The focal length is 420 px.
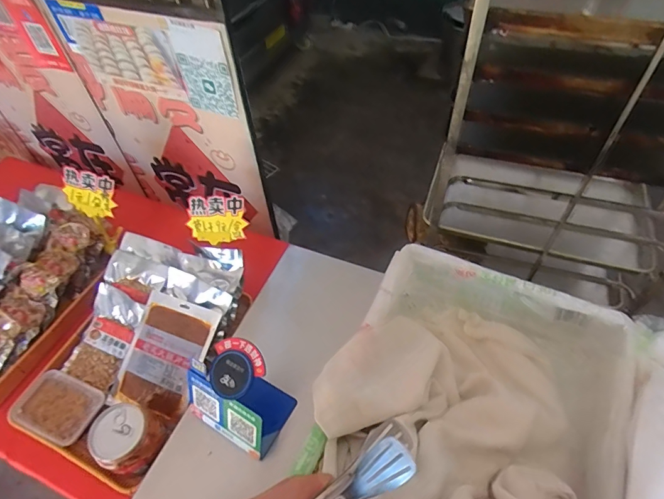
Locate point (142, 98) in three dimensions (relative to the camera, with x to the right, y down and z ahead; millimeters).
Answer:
(-495, -393, 1084)

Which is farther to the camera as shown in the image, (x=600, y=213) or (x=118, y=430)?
(x=600, y=213)

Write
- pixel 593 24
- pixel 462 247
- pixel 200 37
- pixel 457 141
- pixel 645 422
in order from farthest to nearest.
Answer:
1. pixel 462 247
2. pixel 457 141
3. pixel 200 37
4. pixel 593 24
5. pixel 645 422

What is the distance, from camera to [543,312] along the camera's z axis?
0.783 m

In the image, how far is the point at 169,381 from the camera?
85.9 cm

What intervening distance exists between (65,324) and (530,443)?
3.310 feet

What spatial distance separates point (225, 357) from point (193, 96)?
635 millimetres

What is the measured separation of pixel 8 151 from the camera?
178.6 cm

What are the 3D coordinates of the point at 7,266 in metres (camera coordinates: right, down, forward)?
(-0.804, 0.043, 1.027)

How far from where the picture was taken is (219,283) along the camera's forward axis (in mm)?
945

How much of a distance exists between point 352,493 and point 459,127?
2.475 ft

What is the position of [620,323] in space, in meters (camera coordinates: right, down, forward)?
(0.492, 0.126, 0.710)

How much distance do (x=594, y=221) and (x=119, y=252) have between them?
1445mm

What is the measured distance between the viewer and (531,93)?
0.829 meters

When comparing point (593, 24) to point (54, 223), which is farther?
point (54, 223)

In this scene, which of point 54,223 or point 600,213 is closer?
point 54,223

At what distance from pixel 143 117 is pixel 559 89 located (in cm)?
101.5

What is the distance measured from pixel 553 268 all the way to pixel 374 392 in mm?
940

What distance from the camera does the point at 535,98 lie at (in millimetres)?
833

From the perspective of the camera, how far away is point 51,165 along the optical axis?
63.39 inches

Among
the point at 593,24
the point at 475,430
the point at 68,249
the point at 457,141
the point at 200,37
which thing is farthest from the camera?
the point at 68,249

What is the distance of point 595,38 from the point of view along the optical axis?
2.381 feet

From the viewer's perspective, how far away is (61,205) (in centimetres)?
122.2
